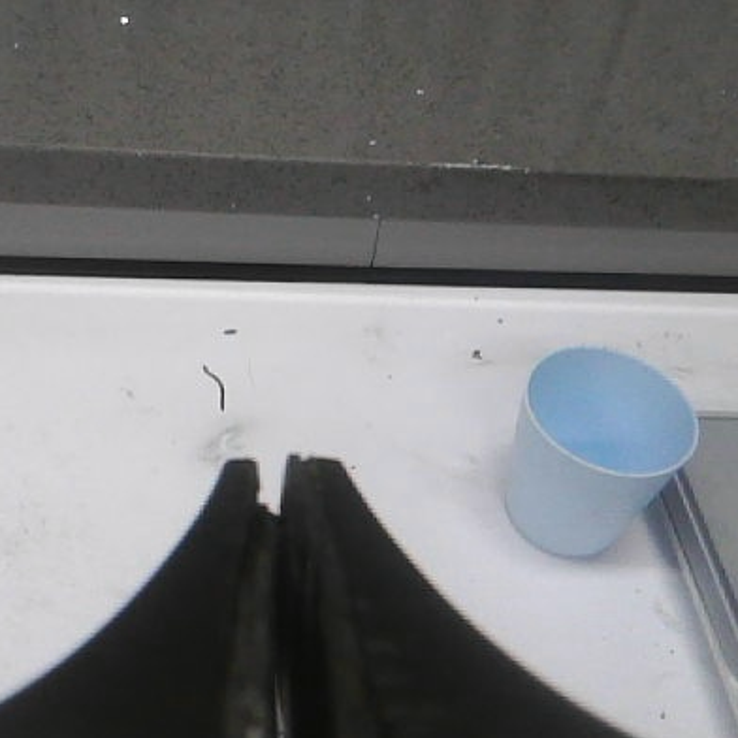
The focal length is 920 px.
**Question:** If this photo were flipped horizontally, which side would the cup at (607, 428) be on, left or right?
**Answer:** left

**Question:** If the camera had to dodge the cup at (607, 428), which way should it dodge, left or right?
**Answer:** left

